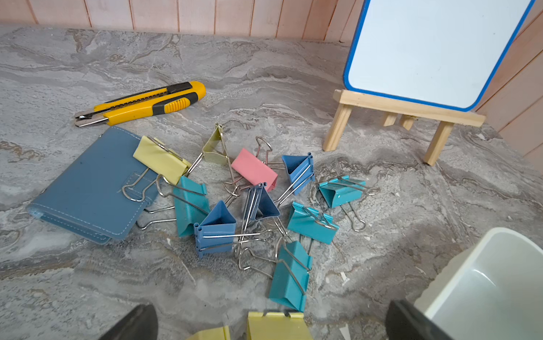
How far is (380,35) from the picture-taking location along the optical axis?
276 millimetres

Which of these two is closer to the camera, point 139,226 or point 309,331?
point 309,331

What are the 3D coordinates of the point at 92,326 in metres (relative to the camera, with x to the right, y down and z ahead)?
(-0.133, 0.109, 0.181)

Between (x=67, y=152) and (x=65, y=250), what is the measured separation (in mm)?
101

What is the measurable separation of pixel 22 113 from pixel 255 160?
258 mm

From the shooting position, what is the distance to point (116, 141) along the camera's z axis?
0.834 ft

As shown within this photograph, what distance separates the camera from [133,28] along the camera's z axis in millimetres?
433

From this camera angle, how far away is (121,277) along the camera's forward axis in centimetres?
20.3

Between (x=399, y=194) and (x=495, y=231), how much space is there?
107 millimetres

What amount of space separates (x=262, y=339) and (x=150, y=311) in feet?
0.41

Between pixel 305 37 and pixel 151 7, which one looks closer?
pixel 151 7

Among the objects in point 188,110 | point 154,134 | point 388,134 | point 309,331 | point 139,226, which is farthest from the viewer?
point 388,134

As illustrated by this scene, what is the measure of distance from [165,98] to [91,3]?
0.24m

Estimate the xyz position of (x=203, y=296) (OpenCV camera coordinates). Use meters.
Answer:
(-0.059, 0.102, 0.211)

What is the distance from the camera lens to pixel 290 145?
341 mm

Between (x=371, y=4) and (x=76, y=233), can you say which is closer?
(x=76, y=233)

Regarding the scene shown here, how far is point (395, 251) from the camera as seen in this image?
0.29 metres

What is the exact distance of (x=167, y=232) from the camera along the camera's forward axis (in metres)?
0.23

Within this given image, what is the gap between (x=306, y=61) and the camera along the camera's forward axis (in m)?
0.49

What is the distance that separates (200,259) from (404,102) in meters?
0.29

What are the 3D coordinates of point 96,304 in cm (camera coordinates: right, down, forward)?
(-13.5, 9.8, 18.9)

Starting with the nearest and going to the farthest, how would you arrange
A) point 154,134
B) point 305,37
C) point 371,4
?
point 371,4 < point 154,134 < point 305,37

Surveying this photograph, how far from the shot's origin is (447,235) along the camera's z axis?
32.0cm
